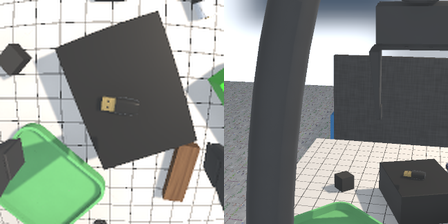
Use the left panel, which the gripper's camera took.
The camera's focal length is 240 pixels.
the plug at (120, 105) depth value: 21.6 centimeters
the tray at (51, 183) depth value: 30.9 centimeters
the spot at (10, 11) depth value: 25.7 centimeters
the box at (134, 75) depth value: 21.9 centimeters
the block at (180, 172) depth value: 27.8 centimeters
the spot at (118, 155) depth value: 24.0 centimeters
